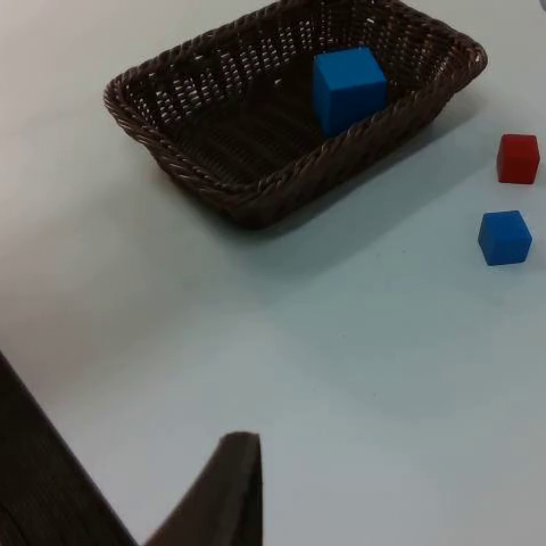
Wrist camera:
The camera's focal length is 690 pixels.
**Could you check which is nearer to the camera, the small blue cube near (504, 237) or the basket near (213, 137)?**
The small blue cube

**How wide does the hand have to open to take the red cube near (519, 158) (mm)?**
33 millimetres

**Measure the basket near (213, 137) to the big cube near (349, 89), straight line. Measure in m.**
0.130 metres

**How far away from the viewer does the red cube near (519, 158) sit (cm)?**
57.3 centimetres

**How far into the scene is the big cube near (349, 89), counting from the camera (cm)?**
57.1 centimetres

